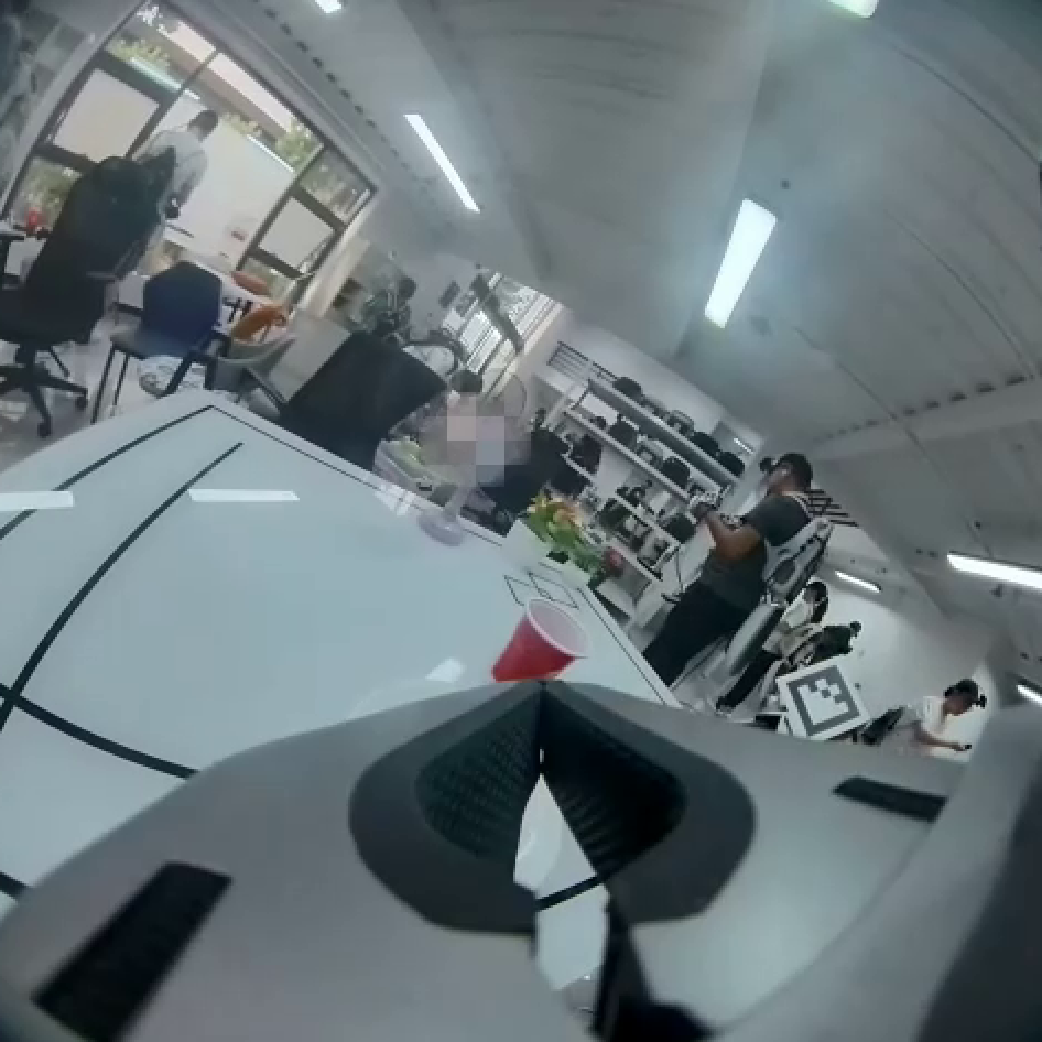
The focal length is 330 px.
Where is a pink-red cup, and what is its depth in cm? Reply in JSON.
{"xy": [538, 642], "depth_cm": 26.8}
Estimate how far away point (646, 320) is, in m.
3.162
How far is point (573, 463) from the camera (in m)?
3.365
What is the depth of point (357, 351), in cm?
85.9
